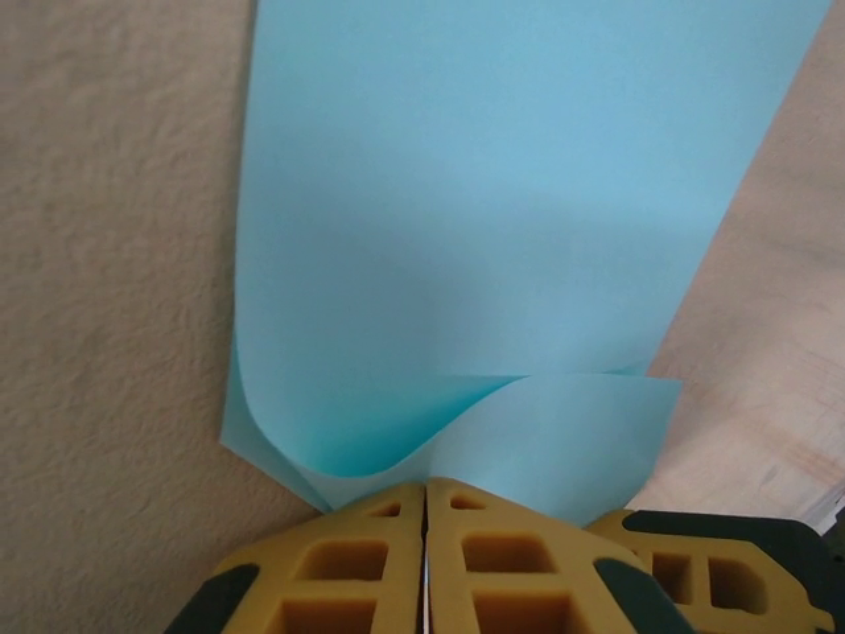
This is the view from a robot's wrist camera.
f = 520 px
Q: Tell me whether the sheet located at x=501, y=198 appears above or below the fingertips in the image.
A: Above.
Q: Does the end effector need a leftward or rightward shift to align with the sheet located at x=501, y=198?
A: Right.
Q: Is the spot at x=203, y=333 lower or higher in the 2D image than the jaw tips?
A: Higher.
